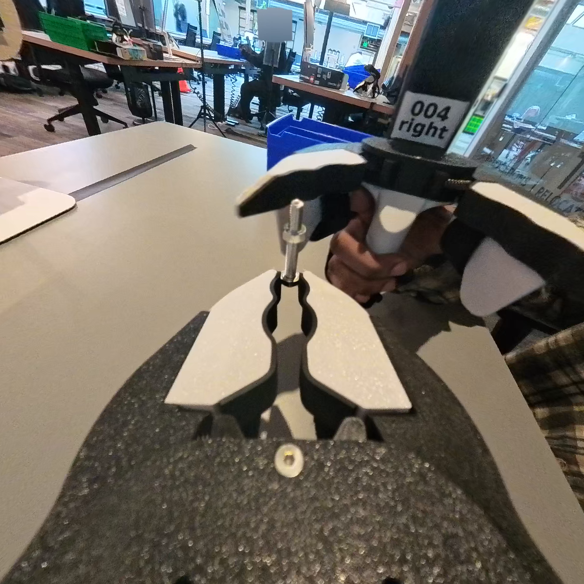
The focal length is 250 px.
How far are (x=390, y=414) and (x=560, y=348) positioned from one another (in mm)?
348

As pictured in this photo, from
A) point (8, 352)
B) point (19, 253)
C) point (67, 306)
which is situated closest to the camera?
point (8, 352)

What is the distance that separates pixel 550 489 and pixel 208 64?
382.6cm

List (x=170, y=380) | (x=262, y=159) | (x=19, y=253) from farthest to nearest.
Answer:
1. (x=262, y=159)
2. (x=19, y=253)
3. (x=170, y=380)

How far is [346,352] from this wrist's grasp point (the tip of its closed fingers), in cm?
7.3

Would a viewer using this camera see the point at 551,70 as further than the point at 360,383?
Yes

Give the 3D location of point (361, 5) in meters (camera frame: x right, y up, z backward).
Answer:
(1.282, 5.293, -4.519)

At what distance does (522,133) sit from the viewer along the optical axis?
302.0 cm

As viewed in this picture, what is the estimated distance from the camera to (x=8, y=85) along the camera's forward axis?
281.0 centimetres

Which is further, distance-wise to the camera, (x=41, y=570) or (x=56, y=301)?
(x=56, y=301)

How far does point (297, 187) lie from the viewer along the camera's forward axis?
0.383ft

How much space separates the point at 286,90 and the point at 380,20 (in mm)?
4949

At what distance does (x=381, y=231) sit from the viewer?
16.6 centimetres

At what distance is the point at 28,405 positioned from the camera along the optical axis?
0.540ft

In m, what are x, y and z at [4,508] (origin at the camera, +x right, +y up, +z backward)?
(-0.153, -0.115, -0.130)

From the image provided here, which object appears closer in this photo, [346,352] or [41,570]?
[41,570]

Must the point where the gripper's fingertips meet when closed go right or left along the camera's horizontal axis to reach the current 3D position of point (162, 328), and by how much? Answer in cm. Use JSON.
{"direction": "left", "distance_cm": 11.8}

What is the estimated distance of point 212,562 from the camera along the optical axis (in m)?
0.038

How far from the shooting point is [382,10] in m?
4.499

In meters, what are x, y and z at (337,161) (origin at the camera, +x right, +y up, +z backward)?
(0.024, 0.070, -0.131)

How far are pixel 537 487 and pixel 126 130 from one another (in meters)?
0.892

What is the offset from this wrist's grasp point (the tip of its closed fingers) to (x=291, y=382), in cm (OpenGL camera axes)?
(0.1, -8.8, -6.8)

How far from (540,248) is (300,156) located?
11.5cm

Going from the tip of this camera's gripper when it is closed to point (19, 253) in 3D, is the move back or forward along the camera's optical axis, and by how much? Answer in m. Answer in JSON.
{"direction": "forward", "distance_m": 0.112}

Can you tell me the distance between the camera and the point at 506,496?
4.9cm

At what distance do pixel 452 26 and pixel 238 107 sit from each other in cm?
486.9

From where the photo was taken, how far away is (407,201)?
0.156 metres
